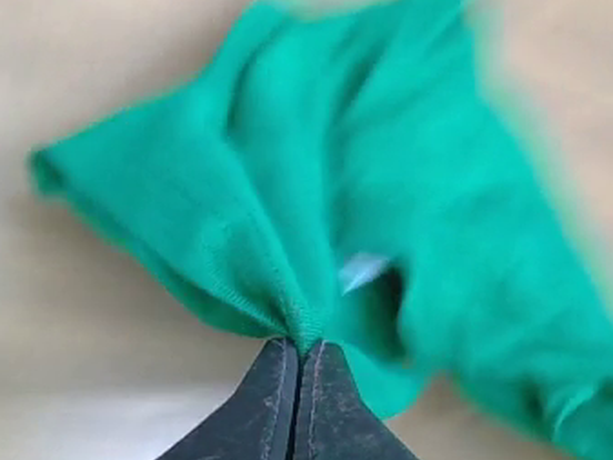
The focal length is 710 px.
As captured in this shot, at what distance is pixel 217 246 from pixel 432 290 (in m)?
0.13

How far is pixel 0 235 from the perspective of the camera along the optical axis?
30.3cm

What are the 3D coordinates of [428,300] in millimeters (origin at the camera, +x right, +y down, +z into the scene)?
(58, 34, 334)

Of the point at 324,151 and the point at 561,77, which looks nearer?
the point at 324,151

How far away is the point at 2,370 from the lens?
0.30 meters

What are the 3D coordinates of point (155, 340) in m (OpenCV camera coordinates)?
(-0.070, 0.052, 0.332)

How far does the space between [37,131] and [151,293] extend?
8.7 cm

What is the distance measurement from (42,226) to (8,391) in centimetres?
7.2

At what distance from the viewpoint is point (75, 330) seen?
0.32 meters

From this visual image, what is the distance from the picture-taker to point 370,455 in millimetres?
84

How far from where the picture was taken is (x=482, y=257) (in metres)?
0.35

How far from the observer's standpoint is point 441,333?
0.34m

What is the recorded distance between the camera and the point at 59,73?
32.3 centimetres

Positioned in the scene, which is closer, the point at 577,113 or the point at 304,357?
the point at 304,357

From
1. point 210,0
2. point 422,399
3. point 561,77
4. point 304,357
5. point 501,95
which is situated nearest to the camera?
point 304,357

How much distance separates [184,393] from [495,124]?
21.9cm

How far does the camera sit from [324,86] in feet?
1.18

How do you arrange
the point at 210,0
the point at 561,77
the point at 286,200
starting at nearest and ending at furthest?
1. the point at 286,200
2. the point at 210,0
3. the point at 561,77

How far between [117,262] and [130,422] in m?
0.07

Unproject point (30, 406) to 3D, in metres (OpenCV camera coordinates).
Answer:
(-0.117, 0.075, 0.302)

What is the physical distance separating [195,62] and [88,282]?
0.393 feet

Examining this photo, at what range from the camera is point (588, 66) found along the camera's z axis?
1.701 ft

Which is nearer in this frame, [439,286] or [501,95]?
[439,286]
